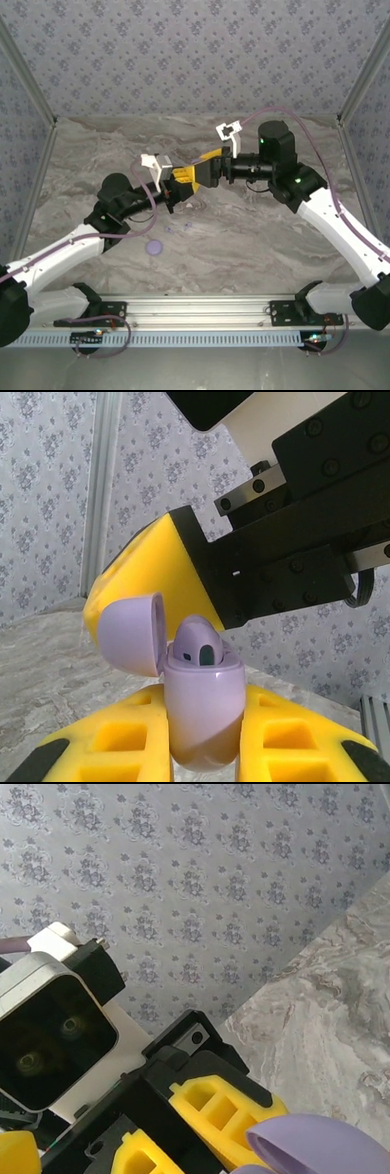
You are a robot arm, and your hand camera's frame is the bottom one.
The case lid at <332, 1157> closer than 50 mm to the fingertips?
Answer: yes
